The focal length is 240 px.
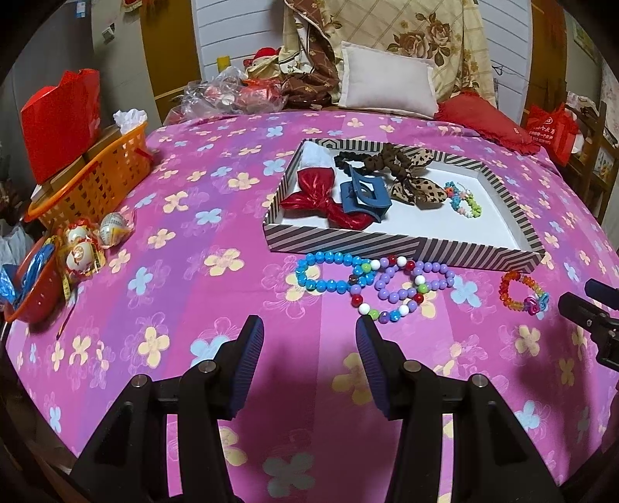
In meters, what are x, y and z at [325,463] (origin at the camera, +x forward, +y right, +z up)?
(0.116, 0.010, -0.137)

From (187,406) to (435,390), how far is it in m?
0.077

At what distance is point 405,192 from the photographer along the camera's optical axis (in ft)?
0.933

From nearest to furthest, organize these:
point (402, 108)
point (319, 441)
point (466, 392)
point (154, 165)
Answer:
point (466, 392) → point (319, 441) → point (154, 165) → point (402, 108)

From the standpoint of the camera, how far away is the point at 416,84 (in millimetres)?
686

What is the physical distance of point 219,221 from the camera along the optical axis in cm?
28.3

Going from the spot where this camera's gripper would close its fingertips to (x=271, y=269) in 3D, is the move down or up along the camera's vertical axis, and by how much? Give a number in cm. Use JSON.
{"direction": "up", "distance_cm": 2.5}

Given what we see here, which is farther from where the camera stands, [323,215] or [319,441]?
[323,215]

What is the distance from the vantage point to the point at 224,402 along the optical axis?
0.063m

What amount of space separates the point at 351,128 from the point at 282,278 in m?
0.441

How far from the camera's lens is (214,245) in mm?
255

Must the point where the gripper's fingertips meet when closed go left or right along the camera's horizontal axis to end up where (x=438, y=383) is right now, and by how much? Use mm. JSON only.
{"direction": "right", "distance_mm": 43}

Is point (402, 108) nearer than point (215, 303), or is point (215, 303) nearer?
point (215, 303)

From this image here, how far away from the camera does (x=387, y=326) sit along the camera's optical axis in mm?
184

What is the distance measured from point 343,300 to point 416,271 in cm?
7.1

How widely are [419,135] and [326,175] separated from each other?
33.2cm

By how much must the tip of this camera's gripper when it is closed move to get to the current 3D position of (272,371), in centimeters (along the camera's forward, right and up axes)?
(3.4, -2.8, -4.9)

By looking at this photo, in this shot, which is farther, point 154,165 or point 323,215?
point 154,165

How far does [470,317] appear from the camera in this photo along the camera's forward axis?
18.0cm

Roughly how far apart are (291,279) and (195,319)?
0.320ft

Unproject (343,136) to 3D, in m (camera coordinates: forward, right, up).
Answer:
(0.456, 0.072, 0.263)

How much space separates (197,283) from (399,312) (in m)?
0.192

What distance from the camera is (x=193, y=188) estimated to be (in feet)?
1.079

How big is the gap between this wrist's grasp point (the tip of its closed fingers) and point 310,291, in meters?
0.080

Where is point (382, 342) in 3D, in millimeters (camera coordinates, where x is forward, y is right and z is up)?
(93, 30, -35)

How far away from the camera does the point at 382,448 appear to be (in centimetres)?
12.0

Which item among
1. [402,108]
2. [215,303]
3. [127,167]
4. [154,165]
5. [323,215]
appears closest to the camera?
[215,303]
